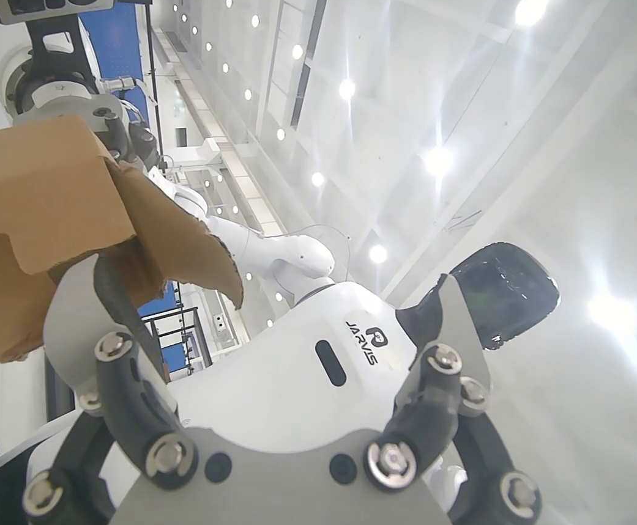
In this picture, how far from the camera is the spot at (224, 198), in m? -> Depth: 7.029 meters.
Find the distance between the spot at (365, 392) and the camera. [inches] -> It's 15.7 inches away.
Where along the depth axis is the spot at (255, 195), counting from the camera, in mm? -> The spot at (255, 195) sits about 6729 millimeters away.
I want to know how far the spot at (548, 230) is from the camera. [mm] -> Estimated at 3393 millimeters.
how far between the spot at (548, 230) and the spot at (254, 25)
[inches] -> 247.3 inches or so.
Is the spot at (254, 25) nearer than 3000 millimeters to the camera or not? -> Nope
